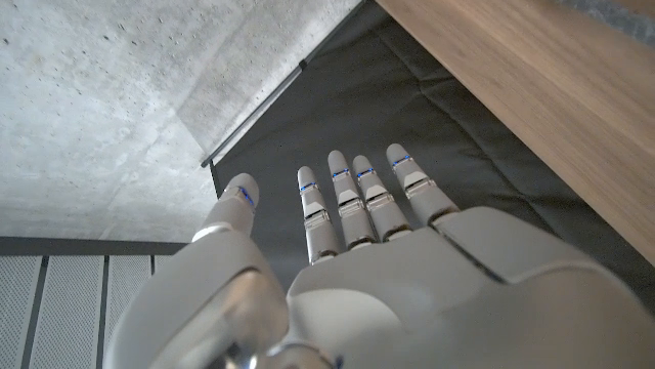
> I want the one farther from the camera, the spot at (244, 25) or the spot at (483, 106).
the spot at (244, 25)
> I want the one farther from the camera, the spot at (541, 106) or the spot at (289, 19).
the spot at (289, 19)
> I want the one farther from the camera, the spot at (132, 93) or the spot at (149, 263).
the spot at (149, 263)
